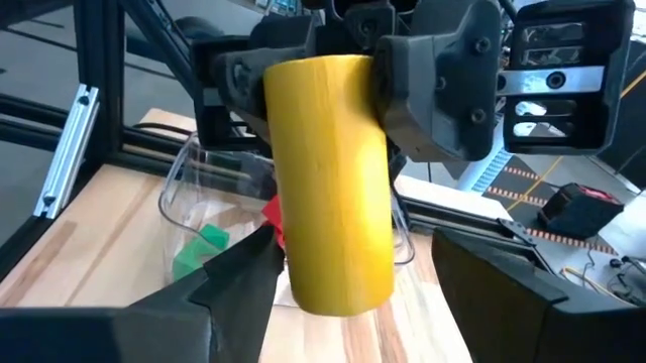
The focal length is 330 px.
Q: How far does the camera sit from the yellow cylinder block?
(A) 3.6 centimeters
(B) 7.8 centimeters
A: B
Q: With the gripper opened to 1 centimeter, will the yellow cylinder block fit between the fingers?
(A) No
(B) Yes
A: A
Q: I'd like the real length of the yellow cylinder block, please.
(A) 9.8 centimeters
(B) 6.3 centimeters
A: B
